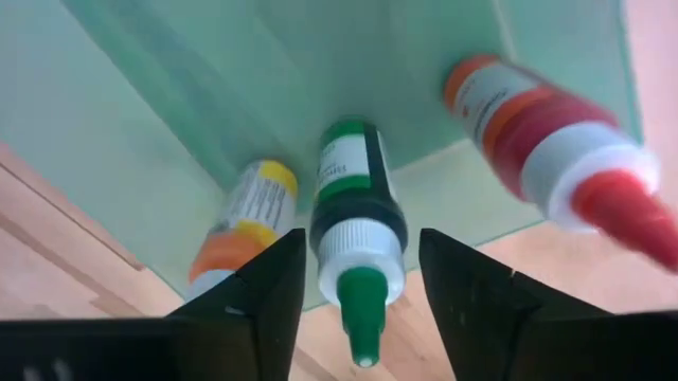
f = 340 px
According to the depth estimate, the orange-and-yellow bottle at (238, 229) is 0.136 m from the camera.
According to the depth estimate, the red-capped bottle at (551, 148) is 0.090 m from the camera.
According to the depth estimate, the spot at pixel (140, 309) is 0.256 m from the camera.
